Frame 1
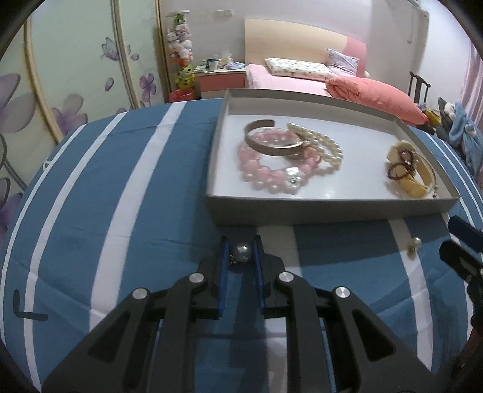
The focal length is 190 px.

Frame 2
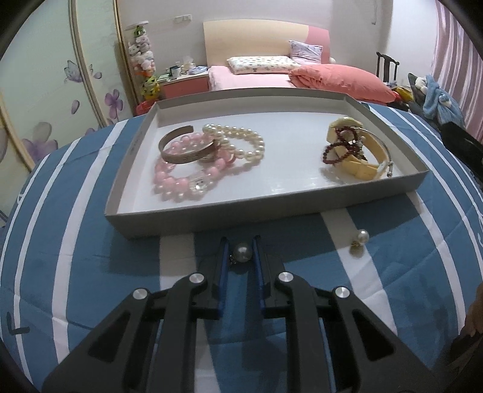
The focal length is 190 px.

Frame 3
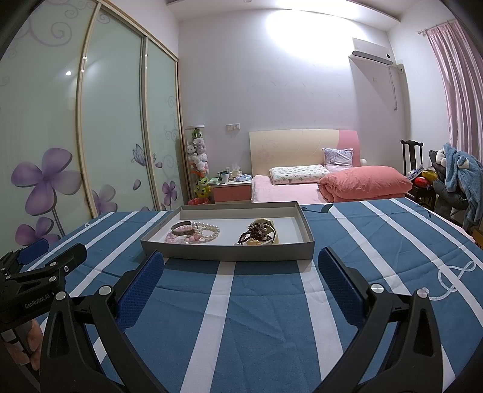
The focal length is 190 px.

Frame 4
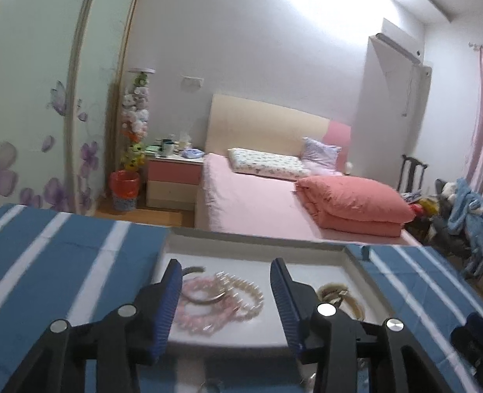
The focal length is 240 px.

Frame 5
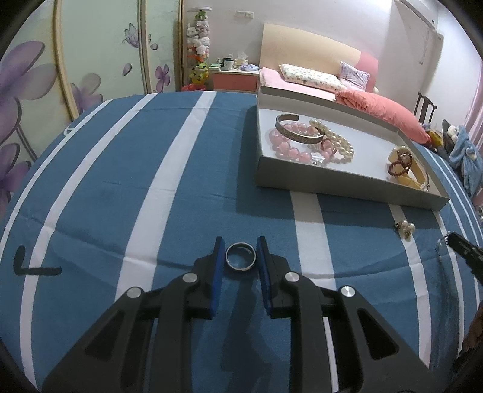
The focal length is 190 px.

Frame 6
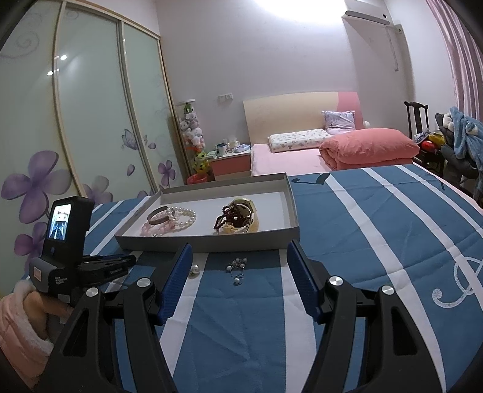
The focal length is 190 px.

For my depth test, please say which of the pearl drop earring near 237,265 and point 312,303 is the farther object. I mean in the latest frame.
The pearl drop earring near 237,265
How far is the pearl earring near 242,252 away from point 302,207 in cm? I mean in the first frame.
About 4.9 centimetres
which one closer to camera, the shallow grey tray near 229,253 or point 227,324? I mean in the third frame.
Point 227,324
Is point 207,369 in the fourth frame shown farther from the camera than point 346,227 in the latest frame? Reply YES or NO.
NO
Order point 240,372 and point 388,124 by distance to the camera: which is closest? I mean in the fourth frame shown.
Point 240,372
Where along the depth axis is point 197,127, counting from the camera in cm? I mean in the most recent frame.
About 206.1 centimetres
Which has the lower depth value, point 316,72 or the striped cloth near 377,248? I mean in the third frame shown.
The striped cloth near 377,248
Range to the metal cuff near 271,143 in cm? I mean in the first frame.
About 18.5 centimetres
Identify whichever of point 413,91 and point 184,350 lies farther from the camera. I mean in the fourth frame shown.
Point 413,91
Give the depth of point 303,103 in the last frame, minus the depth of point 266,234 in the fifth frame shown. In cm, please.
178.5 centimetres
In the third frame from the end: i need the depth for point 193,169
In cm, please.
About 189.8 centimetres
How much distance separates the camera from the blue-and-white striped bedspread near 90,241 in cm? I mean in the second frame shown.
About 12.8 centimetres
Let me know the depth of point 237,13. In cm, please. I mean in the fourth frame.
About 175.1 centimetres
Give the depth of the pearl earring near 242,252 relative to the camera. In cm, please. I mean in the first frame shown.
About 11.8 centimetres
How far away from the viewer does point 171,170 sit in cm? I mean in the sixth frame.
About 200.7 centimetres
